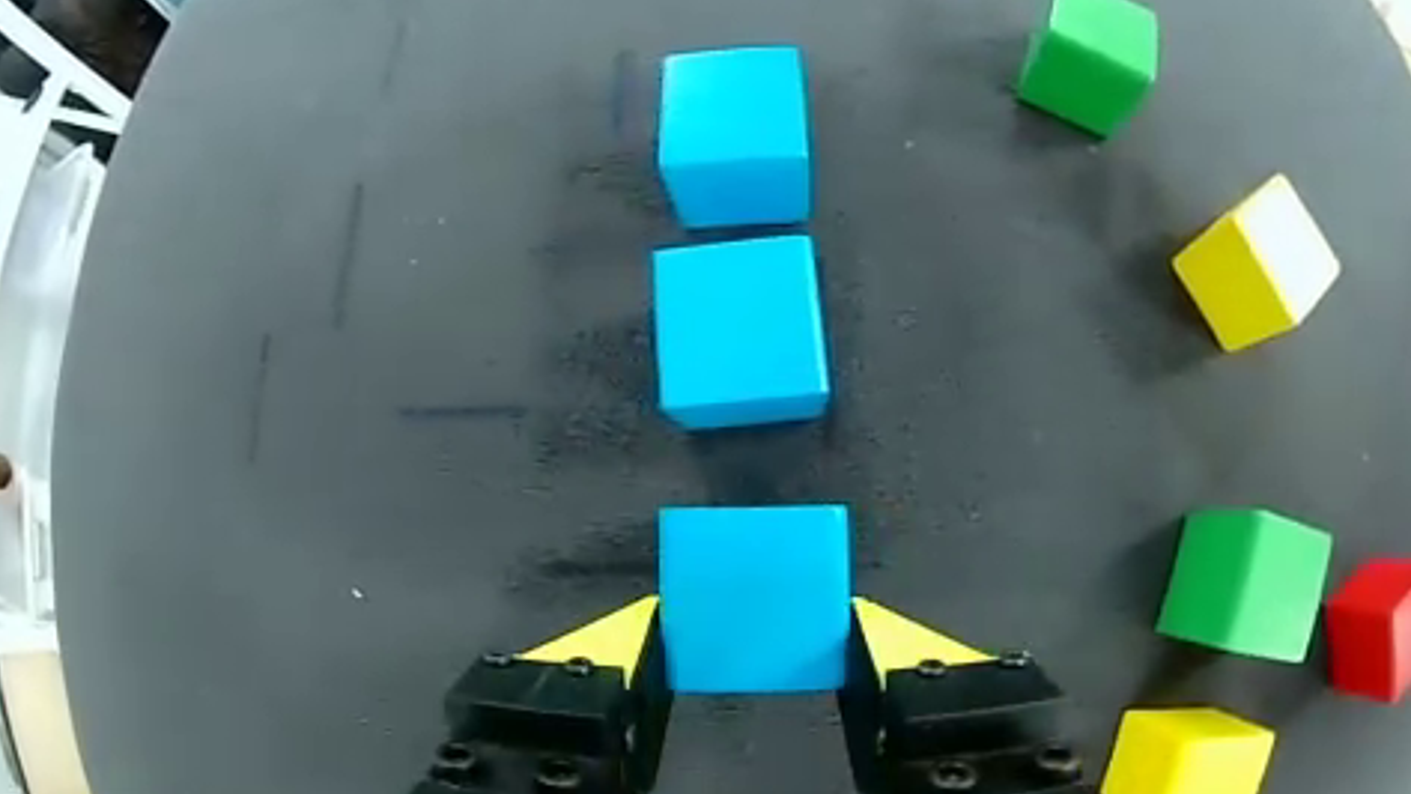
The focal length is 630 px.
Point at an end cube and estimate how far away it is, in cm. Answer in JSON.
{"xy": [756, 601], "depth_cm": 9.9}
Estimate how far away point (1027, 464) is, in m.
0.132
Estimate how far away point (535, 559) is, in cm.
13.3
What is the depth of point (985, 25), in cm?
15.9
